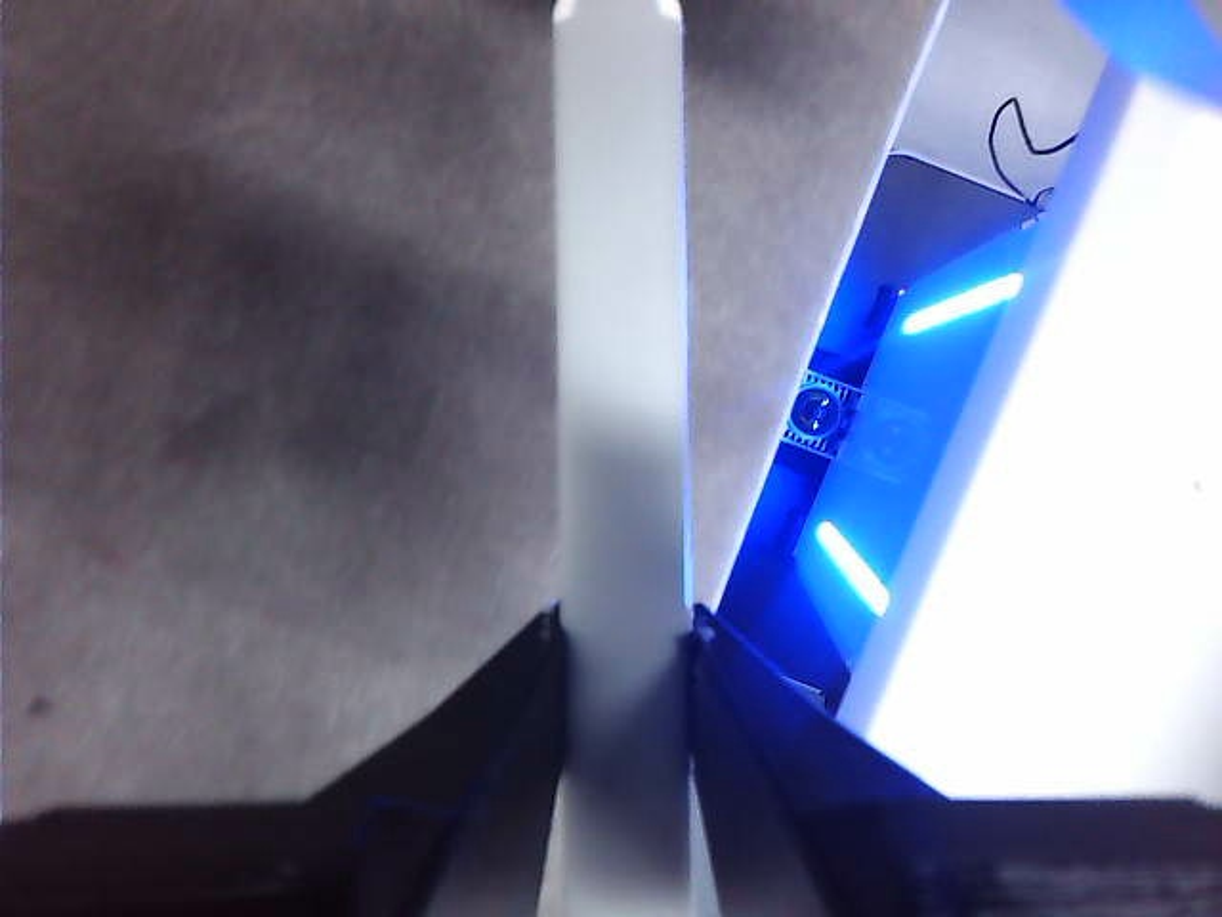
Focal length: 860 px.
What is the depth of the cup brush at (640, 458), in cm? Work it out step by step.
Actual span ≈ 1.7 cm
Edge pixels: (558, 458), (688, 458)
Span in pixels = 688 - 558 = 130 px
Distance from the camera = focal length × actual span / span in pixels = 860 × 1.7 / 130 = 11.2 cm
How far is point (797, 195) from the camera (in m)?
0.215
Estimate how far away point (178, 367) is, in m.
0.213
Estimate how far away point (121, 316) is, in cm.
21.1
